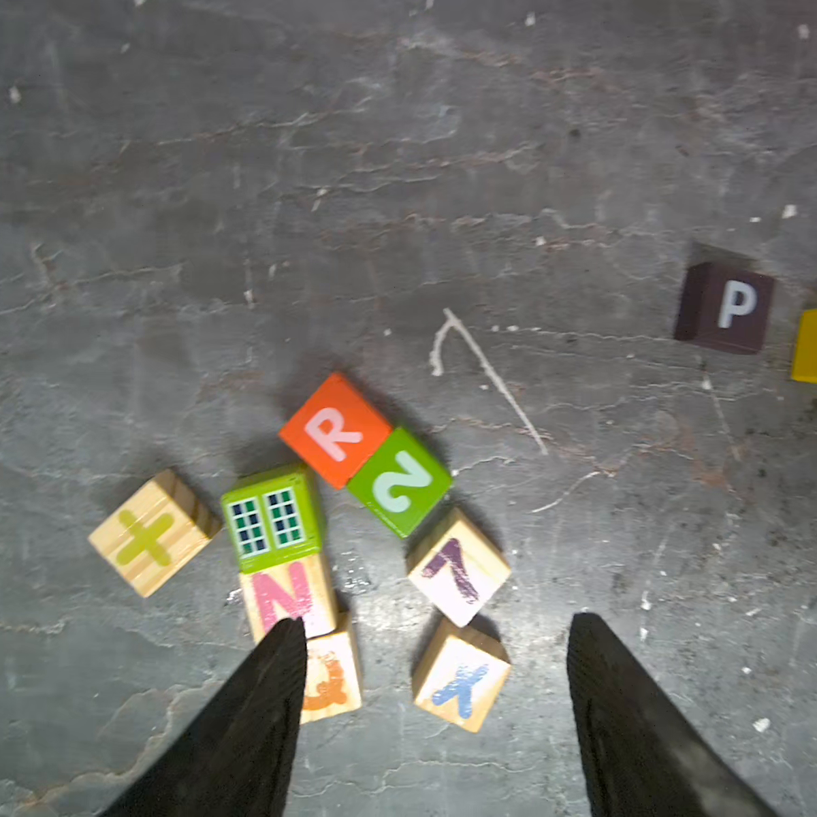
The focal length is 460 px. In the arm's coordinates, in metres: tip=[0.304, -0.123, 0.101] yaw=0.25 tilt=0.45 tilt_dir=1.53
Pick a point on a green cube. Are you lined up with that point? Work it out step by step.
Green cube: at (400, 483)
Where the gripper would land: (411, 525)
Error right in the picture: about -0.004 m
Error up in the picture: about 0.014 m
Picture right, in the arm's axes = (cos(yaw), sin(yaw)) = (cos(0.25), sin(0.25)) = (0.969, 0.247)
Picture up, in the arm's axes = (-sin(yaw), cos(yaw)) = (-0.247, 0.969)
Move = error right * picture right + error up * picture up = -0.004 * (0.969, 0.247) + 0.014 * (-0.247, 0.969) = (-0.007, 0.013) m
Target = tip + move = (0.304, -0.123) + (-0.007, 0.013) = (0.297, -0.110) m
Distance to move = sqrt((-0.007)^2 + 0.013^2) = 0.015 m
Lined up (within 0.02 m)? 0.015 < 0.02, so yes
